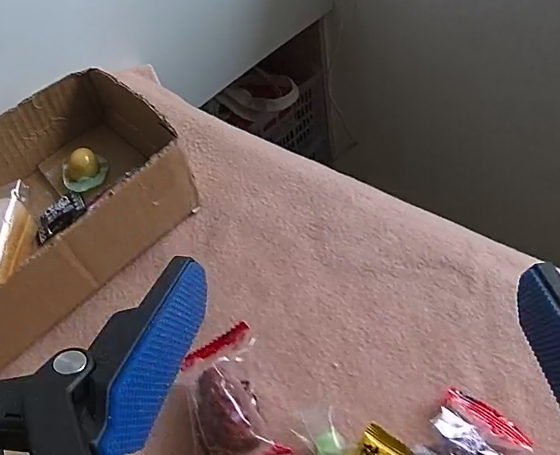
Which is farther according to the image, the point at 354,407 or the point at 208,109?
the point at 208,109

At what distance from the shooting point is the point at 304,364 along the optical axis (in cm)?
26.2

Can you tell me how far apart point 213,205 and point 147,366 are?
0.856ft

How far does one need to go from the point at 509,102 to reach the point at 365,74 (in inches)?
10.76

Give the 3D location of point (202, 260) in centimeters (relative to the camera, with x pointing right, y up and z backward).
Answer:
(-5.1, -2.3, -31.5)

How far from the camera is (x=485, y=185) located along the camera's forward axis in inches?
31.78

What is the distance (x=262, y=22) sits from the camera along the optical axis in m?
0.66

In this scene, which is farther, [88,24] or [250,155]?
[88,24]

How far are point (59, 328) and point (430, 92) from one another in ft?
2.20

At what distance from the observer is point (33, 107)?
0.37 m

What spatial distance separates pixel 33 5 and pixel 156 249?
0.28 meters

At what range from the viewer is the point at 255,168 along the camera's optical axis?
35.8 cm

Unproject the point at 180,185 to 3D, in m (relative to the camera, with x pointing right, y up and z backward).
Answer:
(-0.067, 0.026, -0.319)

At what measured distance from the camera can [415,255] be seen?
0.960 ft

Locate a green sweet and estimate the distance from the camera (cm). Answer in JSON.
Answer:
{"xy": [328, 442], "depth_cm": 22.2}

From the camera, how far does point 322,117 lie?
0.95 metres

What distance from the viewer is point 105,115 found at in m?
0.41

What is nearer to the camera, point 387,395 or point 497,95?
point 387,395
